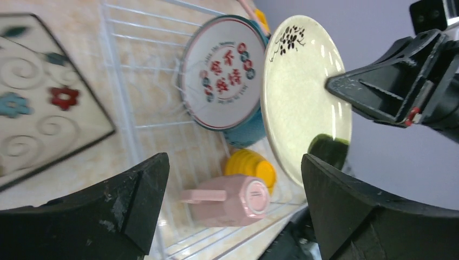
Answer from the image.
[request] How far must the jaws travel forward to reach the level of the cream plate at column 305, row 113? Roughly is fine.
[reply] Roughly 7 centimetres ahead of the tips.
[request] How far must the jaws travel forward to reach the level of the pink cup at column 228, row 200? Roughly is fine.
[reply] Roughly 5 centimetres ahead of the tips.
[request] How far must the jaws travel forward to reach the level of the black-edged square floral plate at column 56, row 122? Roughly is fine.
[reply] Roughly 13 centimetres ahead of the tips.
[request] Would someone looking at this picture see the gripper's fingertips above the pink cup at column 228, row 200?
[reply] Yes.
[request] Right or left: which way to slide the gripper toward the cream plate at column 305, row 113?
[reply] Right, no doubt.
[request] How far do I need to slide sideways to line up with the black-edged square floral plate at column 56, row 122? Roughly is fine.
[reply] About 24 centimetres left.
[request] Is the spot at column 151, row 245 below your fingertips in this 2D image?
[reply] Yes.
